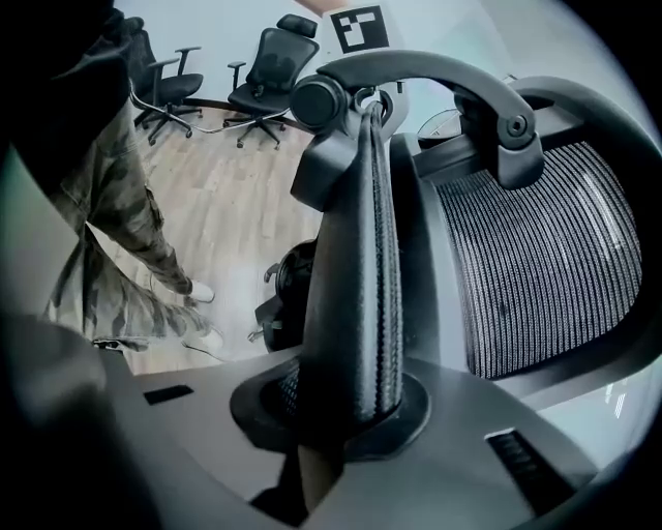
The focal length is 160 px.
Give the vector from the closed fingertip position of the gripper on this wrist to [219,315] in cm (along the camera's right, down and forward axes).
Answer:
(-64.4, 23.7, 66.2)

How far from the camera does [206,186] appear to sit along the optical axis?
895 mm

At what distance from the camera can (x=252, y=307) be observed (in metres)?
0.876

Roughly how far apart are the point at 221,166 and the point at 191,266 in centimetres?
85.2

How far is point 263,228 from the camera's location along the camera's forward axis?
104.4 centimetres

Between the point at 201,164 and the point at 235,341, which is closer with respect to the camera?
the point at 235,341

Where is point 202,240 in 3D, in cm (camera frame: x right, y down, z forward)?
(-82.3, -15.6, 81.5)

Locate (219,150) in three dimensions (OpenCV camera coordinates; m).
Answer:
(-0.983, -1.006, 1.005)

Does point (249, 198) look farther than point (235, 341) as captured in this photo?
Yes

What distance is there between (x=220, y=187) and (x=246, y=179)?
0.219 metres

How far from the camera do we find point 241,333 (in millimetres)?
799

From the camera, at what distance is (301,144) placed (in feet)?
4.914

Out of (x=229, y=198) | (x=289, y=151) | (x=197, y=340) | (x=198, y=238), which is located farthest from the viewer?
(x=289, y=151)

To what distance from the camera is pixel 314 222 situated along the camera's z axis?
128.0 centimetres

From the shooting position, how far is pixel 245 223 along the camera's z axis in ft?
3.244

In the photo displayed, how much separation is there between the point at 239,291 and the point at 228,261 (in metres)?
0.204

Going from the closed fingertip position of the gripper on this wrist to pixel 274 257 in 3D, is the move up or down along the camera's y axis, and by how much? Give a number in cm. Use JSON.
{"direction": "up", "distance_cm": 10.8}

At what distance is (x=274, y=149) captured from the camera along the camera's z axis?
129.2 cm

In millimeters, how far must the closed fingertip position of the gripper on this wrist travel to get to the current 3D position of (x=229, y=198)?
1262

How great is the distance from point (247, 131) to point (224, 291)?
56.38 inches

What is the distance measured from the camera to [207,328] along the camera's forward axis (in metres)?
0.706

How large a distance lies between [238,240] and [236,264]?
16.5 centimetres

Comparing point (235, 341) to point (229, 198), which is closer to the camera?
point (235, 341)

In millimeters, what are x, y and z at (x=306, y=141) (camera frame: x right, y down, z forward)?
(-301, -1475, 1555)

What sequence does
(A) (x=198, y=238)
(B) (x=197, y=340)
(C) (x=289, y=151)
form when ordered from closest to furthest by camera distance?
(B) (x=197, y=340) < (A) (x=198, y=238) < (C) (x=289, y=151)

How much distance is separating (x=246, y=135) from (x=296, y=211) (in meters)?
1.037
